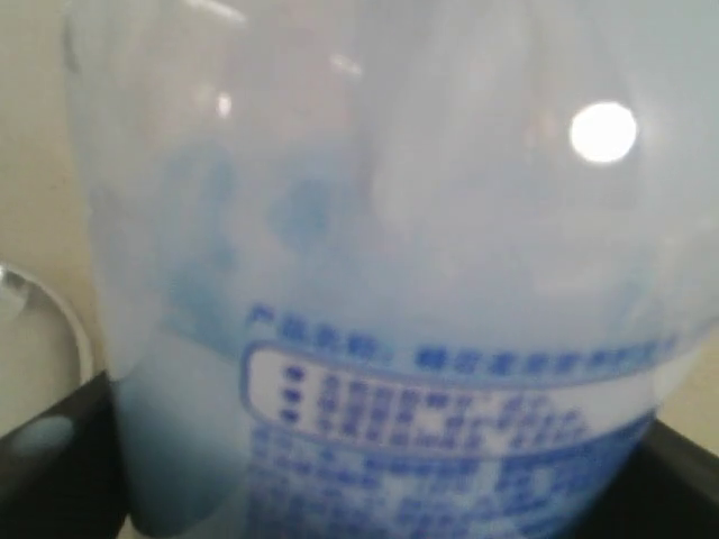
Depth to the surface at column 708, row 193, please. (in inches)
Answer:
10.4 inches.
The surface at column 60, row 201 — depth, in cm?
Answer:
32.4 centimeters.
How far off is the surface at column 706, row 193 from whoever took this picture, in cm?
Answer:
26.4 centimeters.
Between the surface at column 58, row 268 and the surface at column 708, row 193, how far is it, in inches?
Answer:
12.4 inches.
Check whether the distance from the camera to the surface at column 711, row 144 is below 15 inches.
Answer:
Yes.
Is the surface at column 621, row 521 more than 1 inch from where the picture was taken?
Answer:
Yes.
